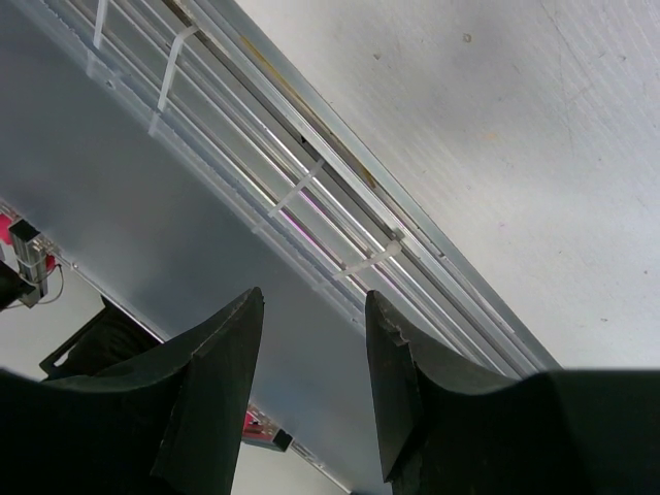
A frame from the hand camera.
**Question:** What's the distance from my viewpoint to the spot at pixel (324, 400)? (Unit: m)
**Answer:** Roughly 0.499 m from the viewpoint.

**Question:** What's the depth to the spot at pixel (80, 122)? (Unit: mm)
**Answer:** 325 mm from the camera.

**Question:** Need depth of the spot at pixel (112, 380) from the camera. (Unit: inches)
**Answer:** The spot at pixel (112, 380) sits about 2.6 in away.

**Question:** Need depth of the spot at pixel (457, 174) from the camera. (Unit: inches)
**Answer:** It's roughly 7.5 in from the lens.

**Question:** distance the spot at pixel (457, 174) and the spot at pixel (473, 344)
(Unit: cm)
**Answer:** About 13.7 cm, straight-line.

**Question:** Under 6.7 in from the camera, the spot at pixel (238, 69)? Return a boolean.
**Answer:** false

